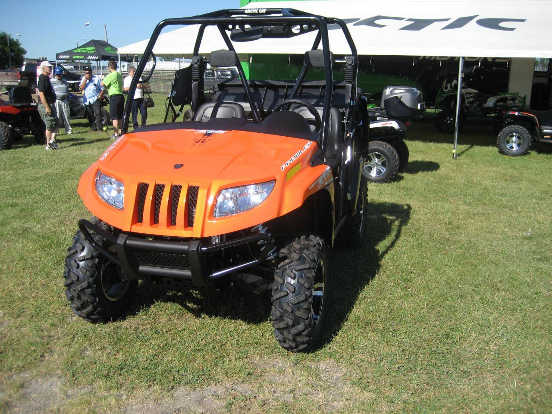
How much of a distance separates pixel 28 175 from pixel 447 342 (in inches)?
271

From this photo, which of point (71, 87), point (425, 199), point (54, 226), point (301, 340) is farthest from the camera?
point (71, 87)

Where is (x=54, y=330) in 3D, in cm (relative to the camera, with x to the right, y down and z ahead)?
(-147, 82, 317)

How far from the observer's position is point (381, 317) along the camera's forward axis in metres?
3.44

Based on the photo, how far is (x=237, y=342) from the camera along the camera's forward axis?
10.1ft

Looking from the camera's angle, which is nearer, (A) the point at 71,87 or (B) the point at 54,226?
(B) the point at 54,226

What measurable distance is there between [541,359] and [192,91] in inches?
135

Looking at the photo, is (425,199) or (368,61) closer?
(425,199)

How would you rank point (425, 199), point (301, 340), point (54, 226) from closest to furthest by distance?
point (301, 340)
point (54, 226)
point (425, 199)

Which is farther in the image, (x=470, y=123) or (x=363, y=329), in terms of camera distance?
(x=470, y=123)

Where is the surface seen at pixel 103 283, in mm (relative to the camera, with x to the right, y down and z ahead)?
(-1138, 506, 3172)

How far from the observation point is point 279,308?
9.03ft

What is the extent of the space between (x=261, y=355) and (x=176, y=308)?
2.74ft

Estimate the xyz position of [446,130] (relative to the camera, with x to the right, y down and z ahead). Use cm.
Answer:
(498, -225, 1405)

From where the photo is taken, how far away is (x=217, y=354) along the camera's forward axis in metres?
2.94

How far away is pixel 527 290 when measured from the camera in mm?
3930

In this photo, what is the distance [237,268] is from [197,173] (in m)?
0.57

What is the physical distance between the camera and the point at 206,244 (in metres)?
2.70

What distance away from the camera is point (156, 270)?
2662 millimetres

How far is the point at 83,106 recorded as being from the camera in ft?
41.9

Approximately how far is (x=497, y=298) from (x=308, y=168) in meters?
2.01

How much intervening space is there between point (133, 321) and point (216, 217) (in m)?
1.21

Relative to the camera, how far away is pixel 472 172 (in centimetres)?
855
